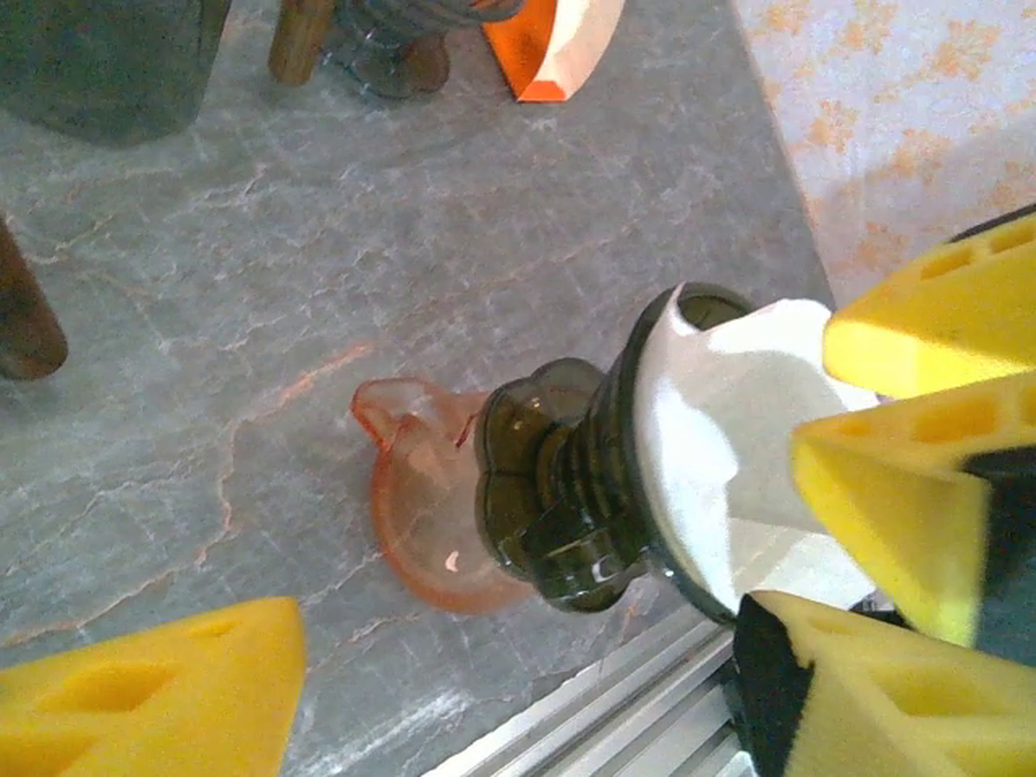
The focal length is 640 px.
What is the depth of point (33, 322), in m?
0.18
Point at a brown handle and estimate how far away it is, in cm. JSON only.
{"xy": [285, 49], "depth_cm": 28.3}
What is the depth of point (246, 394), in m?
0.27
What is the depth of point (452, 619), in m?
0.30
